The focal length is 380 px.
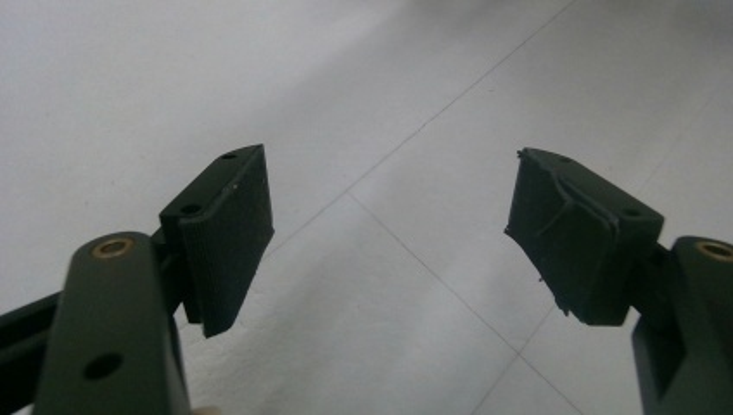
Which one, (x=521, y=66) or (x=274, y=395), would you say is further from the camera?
(x=521, y=66)

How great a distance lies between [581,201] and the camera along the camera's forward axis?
83 millimetres

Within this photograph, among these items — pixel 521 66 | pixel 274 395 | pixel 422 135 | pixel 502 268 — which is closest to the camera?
pixel 274 395

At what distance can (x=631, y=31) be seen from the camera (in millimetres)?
214

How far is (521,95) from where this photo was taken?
0.624 feet

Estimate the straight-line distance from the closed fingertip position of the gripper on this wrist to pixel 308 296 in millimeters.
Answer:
58

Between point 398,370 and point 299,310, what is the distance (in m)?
0.04

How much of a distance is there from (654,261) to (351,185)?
0.11m

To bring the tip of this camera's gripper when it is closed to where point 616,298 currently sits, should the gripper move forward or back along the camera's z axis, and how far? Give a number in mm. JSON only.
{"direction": "back", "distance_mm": 27}

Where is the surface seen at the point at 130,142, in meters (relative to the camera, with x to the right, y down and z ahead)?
(-0.104, -0.029, 0.165)

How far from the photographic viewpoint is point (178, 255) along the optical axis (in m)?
0.08

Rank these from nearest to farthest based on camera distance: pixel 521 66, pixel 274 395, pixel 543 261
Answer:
pixel 543 261 < pixel 274 395 < pixel 521 66

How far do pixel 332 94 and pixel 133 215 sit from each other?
0.10 m

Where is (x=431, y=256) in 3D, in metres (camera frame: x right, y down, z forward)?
(0.026, 0.020, 0.152)

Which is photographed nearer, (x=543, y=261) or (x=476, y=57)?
(x=543, y=261)

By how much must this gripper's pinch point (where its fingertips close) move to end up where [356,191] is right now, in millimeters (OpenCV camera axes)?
(-9, -3, 55)

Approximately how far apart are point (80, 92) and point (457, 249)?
0.19m

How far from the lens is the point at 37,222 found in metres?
0.15

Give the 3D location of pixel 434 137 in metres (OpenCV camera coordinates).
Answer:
(0.032, -0.033, 0.177)

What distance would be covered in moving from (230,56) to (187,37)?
0.088 ft

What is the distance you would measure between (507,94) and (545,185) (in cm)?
11.1

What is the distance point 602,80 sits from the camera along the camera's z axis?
19.8cm

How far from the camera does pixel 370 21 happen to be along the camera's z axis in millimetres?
206

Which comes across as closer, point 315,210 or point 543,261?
point 543,261

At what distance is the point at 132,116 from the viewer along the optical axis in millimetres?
171

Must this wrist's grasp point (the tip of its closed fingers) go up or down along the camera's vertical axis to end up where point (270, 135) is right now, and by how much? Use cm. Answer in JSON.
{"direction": "up", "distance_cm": 2.8}

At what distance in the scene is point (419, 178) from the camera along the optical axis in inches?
6.57
